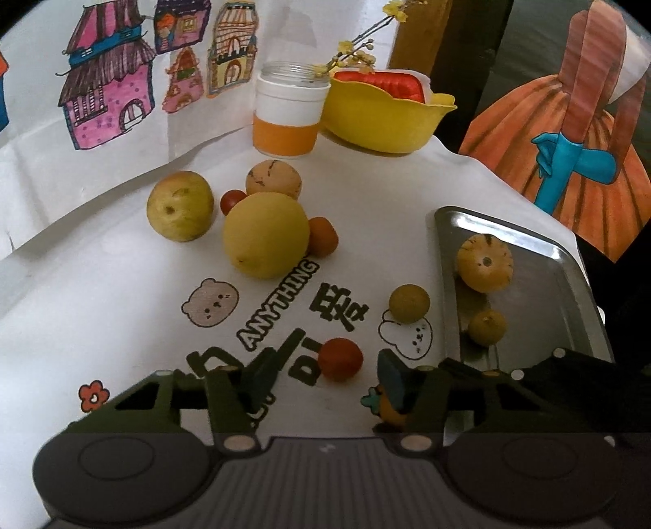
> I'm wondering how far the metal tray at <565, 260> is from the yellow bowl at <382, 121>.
287 mm.
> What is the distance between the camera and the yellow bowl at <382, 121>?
330 mm.
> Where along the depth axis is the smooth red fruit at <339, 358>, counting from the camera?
161 mm.
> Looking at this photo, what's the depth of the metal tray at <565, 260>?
287 mm.
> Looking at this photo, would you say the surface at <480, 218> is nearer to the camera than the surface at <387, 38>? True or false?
True.
